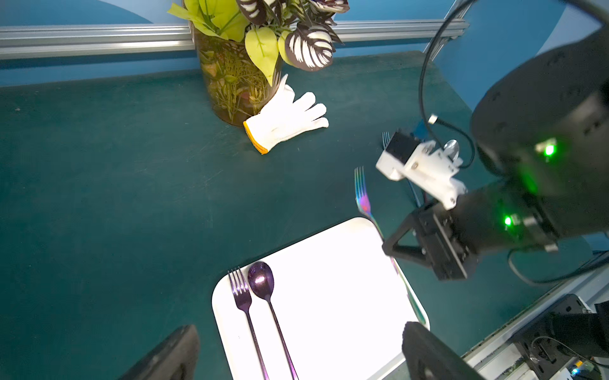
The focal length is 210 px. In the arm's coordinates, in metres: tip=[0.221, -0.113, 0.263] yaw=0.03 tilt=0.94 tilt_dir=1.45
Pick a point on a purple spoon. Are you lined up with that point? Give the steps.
Purple spoon: at (261, 280)
Going straight down, the gripper lands at: (267, 318)
Offset right in the picture ≈ -0.014 m
Offset up in the picture ≈ 0.047 m
Picture right, in the arm's axes = (cos(yaw), sin(yaw)) = (cos(0.03), sin(0.03)) = (1.000, 0.030)
Picture up, in the arm's axes = (-sin(yaw), cos(yaw)) = (-0.030, 1.000)
Move = offset right × picture right + offset up × picture up = -0.014 × (1.000, 0.030) + 0.047 × (-0.030, 1.000) = (-0.015, 0.047) m
Goal = tip + move = (0.221, -0.113) + (-0.015, 0.047) = (0.206, -0.066) m
Distance to move = √((-0.015)² + 0.047²) = 0.049 m
Lined up (within 0.02 m)? 0.049 ≥ 0.02, so no
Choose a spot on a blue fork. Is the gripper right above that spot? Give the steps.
Blue fork: at (362, 201)
Going straight down, the gripper lands at: (267, 318)
Offset right in the picture ≈ 0.175 m
Offset up in the picture ≈ 0.192 m
Picture right, in the arm's axes = (cos(yaw), sin(yaw)) = (cos(0.03), sin(0.03)) = (1.000, 0.030)
Picture up, in the arm's axes = (-sin(yaw), cos(yaw)) = (-0.030, 1.000)
Move = offset right × picture right + offset up × picture up = 0.175 × (1.000, 0.030) + 0.192 × (-0.030, 1.000) = (0.169, 0.197) m
Goal = tip + move = (0.221, -0.113) + (0.169, 0.197) = (0.390, 0.084) m
Distance to move = √(0.169² + 0.197²) = 0.260 m
Lined up (within 0.02 m)? 0.260 ≥ 0.02, so no
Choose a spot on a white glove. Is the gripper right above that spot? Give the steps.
White glove: at (286, 117)
Going straight down, the gripper lands at: (267, 318)
Offset right in the picture ≈ 0.016 m
Offset up in the picture ≈ 0.351 m
Picture right, in the arm's axes = (cos(yaw), sin(yaw)) = (cos(0.03), sin(0.03)) = (1.000, 0.030)
Picture up, in the arm's axes = (-sin(yaw), cos(yaw)) = (-0.030, 1.000)
Move = offset right × picture right + offset up × picture up = 0.016 × (1.000, 0.030) + 0.351 × (-0.030, 1.000) = (0.005, 0.351) m
Goal = tip + move = (0.221, -0.113) + (0.005, 0.351) = (0.226, 0.238) m
Distance to move = √(0.005² + 0.351²) = 0.351 m
Lined up (within 0.02 m)? 0.351 ≥ 0.02, so no
